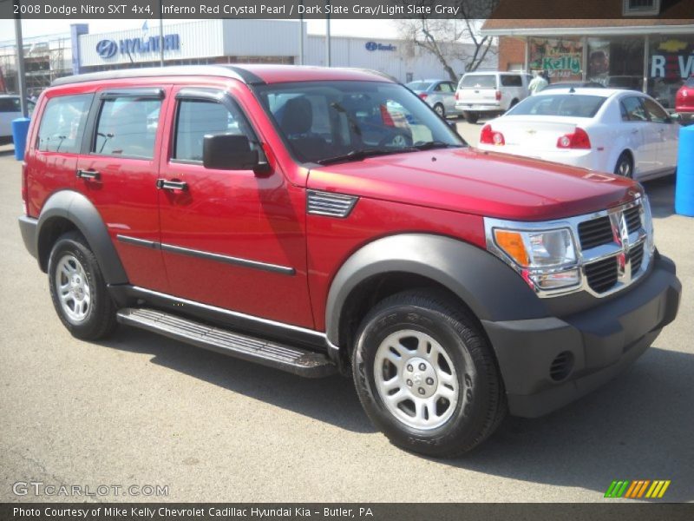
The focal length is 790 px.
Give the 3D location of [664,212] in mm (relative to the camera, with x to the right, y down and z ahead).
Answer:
(4236, -641, 10539)

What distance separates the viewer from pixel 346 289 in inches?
162

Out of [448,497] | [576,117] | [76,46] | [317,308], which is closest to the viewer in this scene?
[448,497]

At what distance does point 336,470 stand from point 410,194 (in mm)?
1414

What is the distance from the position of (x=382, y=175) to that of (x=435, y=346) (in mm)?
936

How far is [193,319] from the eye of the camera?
525 centimetres

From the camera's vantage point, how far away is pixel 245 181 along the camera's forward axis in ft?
14.9

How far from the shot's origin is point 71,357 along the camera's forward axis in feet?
18.7

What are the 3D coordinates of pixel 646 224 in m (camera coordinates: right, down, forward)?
(1.72, -0.21, 4.53)

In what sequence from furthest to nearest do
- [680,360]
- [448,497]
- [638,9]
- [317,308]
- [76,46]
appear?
[76,46] → [638,9] → [680,360] → [317,308] → [448,497]

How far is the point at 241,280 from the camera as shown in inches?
185

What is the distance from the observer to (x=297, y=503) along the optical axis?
3.62 m

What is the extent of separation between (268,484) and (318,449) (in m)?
0.45

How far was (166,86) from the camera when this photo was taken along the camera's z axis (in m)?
5.18

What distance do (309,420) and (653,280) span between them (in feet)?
6.83

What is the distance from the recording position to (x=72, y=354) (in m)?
5.75

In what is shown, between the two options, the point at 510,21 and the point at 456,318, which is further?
the point at 510,21

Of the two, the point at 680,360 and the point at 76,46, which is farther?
the point at 76,46

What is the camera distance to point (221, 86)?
485 cm

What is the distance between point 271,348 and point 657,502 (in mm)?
2168

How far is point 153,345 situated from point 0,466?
2.02 metres

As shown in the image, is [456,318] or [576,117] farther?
[576,117]

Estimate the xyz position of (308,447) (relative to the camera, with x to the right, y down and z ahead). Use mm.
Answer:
(-204, 990, 4188)
